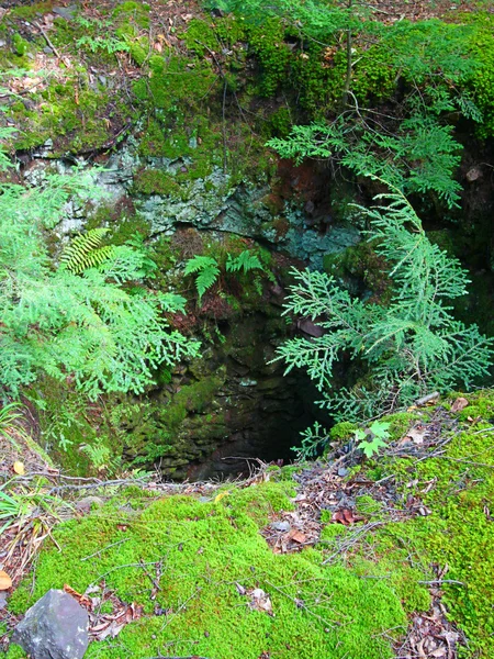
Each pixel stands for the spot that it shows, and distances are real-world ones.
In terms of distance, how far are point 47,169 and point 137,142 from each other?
117 cm

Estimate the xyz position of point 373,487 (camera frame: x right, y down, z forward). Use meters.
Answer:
(0.76, 0.94, 2.71)

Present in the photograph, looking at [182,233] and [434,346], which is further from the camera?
[182,233]

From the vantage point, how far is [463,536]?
2252mm

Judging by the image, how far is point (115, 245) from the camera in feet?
18.9

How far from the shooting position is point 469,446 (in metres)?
2.68

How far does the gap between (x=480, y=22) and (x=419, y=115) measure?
1.52 metres

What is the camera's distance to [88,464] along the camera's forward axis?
507 cm

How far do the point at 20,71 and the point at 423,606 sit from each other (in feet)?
13.9

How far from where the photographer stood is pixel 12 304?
3.05 m

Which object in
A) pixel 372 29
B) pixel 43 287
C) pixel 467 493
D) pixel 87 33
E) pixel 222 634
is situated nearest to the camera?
pixel 222 634

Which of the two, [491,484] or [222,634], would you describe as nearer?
[222,634]

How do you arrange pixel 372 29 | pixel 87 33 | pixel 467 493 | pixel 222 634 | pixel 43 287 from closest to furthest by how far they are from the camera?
pixel 222 634 < pixel 467 493 < pixel 43 287 < pixel 372 29 < pixel 87 33

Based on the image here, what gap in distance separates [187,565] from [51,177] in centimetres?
283

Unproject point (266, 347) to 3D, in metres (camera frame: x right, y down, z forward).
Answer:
(0.30, 0.28, 7.01)

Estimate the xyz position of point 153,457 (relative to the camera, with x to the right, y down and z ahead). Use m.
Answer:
(-1.32, 1.80, 6.36)

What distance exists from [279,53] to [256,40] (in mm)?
386

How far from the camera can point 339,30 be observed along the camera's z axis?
15.8 ft

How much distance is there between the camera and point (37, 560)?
2.32 m

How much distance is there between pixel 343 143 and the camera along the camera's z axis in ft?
16.4

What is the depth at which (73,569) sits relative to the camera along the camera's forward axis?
7.39 feet

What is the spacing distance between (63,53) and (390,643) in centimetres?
653

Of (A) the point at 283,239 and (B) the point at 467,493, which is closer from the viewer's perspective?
(B) the point at 467,493
